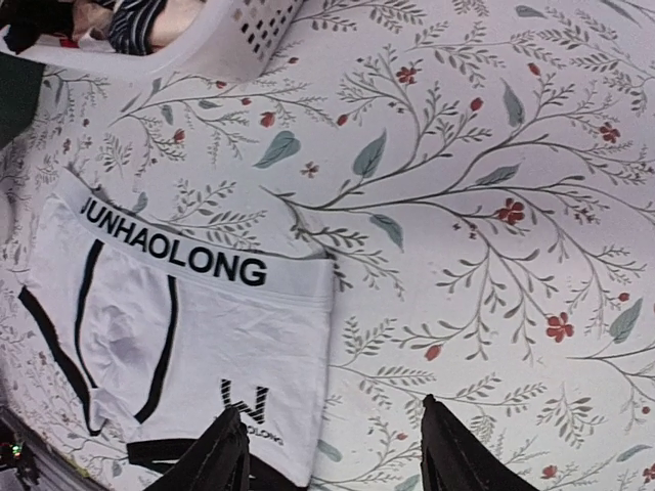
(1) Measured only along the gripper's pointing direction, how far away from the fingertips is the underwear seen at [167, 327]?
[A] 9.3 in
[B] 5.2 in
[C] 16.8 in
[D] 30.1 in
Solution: B
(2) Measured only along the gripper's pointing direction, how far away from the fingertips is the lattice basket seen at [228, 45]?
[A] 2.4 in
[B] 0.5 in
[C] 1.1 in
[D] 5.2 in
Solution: D
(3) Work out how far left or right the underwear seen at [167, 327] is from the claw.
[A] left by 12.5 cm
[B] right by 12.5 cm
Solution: A
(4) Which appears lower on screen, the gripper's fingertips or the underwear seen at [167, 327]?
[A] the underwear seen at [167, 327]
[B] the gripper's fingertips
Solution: B
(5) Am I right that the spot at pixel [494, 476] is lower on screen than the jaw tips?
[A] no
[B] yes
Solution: B
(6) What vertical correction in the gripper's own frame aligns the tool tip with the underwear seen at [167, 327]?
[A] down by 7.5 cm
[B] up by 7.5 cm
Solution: A
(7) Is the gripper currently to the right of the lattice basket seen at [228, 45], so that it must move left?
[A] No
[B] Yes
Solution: B
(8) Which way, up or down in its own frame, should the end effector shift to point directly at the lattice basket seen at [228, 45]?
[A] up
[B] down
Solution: A
